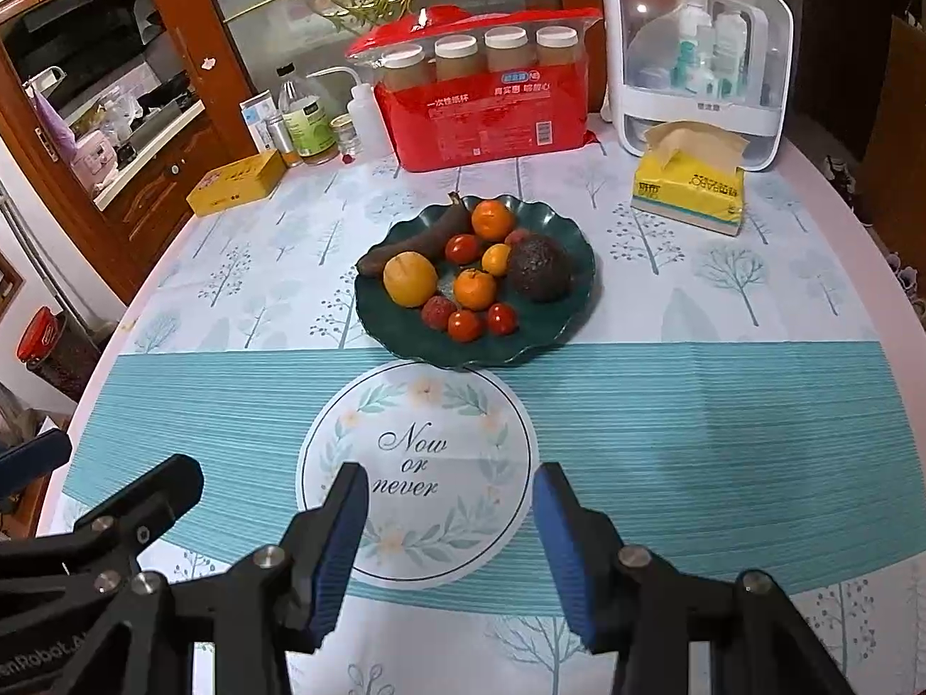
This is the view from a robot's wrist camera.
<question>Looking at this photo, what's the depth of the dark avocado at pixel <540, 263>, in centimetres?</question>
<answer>roughly 36.0 cm</answer>
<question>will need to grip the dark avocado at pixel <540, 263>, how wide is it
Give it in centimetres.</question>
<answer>roughly 5.6 cm</answer>
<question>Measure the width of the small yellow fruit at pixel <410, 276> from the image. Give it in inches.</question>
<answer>roughly 2.0 in</answer>
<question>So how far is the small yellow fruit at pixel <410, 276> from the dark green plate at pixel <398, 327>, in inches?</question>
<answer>roughly 2.0 in</answer>
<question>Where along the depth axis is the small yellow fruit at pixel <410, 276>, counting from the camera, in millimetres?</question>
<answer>roughly 393 mm</answer>
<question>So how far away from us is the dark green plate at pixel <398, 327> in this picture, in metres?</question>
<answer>roughly 0.409 m</answer>
